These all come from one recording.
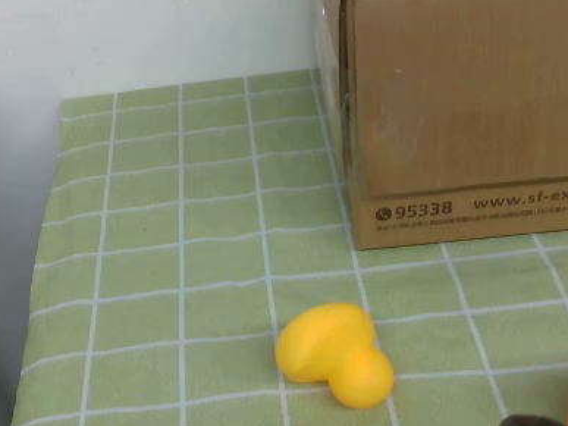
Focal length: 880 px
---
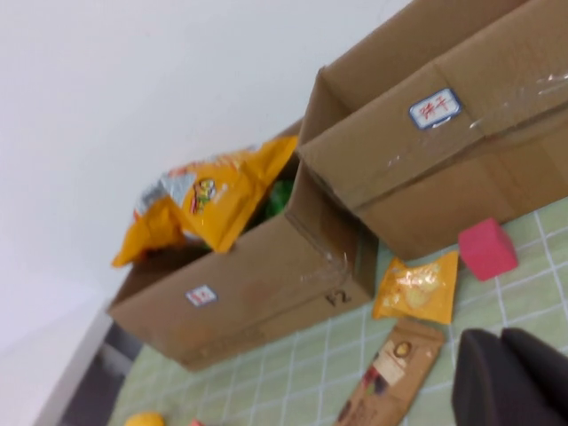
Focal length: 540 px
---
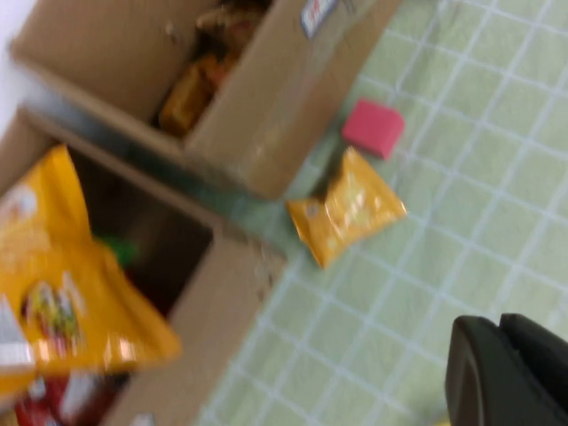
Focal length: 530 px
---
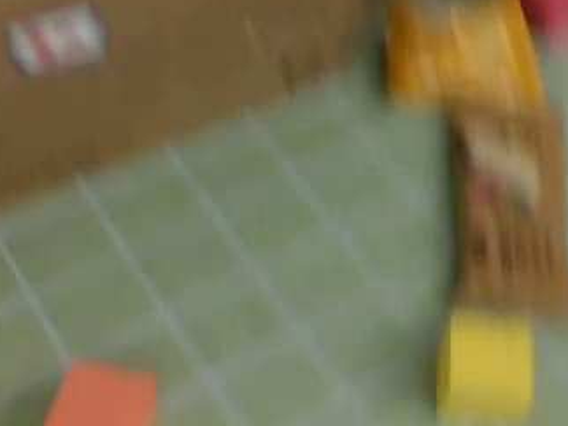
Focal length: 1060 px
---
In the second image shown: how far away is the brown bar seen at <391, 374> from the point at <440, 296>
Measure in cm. 8.8 centimeters
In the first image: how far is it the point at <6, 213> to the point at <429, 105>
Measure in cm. Around 42.1 centimeters.
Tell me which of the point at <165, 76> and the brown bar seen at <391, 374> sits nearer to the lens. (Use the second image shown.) Pretty sure it's the brown bar seen at <391, 374>.
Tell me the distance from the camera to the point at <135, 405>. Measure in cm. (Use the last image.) It's roughly 43.2 centimeters from the lens.
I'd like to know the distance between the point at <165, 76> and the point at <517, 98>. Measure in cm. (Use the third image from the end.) Around 44.7 centimeters, point to point.
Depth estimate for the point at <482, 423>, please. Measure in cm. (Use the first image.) That's 40.0 centimeters.
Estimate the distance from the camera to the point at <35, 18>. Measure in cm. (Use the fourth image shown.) I'd estimate 43.4 centimeters.
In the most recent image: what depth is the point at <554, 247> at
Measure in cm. About 52.3 centimeters from the camera.
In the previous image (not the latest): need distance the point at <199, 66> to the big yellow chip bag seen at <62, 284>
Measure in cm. About 26.9 centimeters apart.
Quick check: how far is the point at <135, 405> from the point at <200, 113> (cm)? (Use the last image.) Roughly 17.3 centimeters in a straight line.
